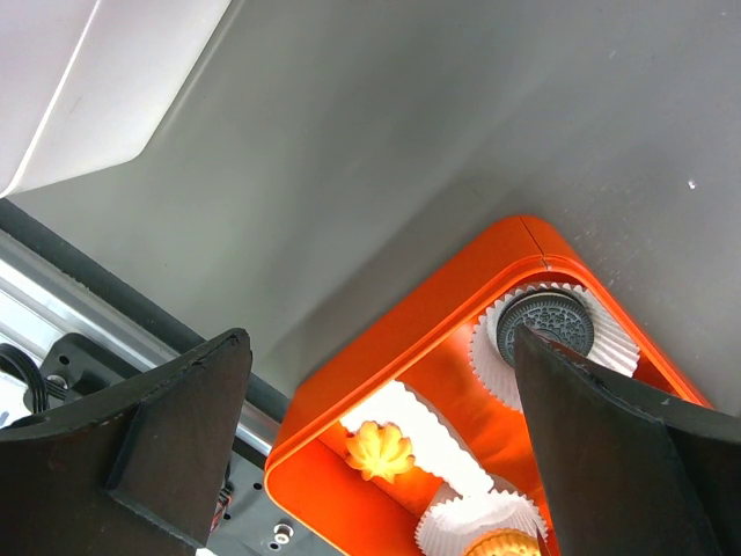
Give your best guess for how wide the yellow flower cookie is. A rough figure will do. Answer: 0.04 m
